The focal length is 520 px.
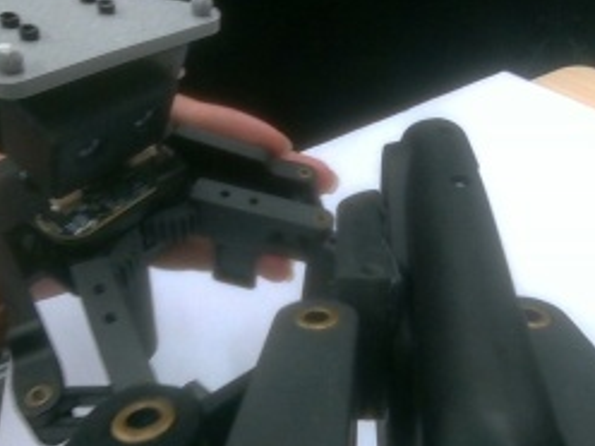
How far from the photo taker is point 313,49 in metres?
1.140

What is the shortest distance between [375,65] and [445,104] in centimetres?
77.6

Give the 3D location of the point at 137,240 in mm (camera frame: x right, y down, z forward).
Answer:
(-52, 6, 178)

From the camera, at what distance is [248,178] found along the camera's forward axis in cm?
19.7

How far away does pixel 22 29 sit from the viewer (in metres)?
0.139

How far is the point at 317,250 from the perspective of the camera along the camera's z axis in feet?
0.584

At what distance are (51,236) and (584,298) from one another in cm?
26.8

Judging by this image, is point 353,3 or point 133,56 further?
point 353,3

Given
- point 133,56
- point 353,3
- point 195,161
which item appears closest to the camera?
point 133,56

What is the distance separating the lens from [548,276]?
11.92 inches

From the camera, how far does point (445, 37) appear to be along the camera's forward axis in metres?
1.286

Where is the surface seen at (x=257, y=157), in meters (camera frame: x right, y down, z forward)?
(-0.014, -0.025, 0.195)

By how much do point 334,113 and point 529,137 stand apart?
84.9cm

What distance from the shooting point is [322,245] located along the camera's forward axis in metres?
0.176

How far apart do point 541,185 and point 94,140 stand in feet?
1.044

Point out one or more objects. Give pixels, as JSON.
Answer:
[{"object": "case", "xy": [452, 269]}]

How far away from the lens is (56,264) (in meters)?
0.158

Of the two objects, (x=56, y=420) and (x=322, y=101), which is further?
(x=322, y=101)
